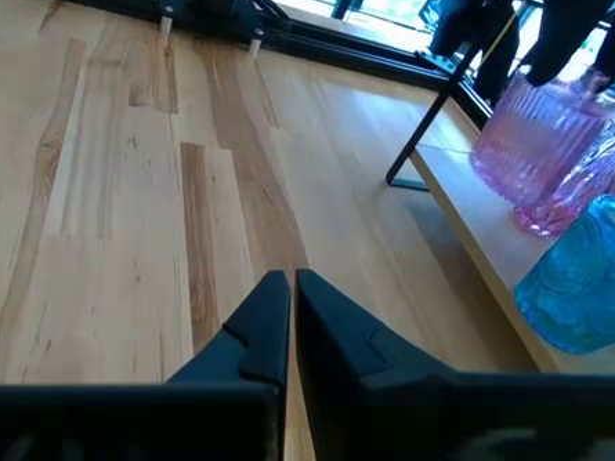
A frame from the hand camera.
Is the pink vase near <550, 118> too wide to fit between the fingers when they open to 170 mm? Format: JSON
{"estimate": false}

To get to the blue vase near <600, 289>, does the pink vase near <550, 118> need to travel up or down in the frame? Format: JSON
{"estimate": "down"}

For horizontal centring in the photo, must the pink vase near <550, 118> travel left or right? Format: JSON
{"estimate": "left"}

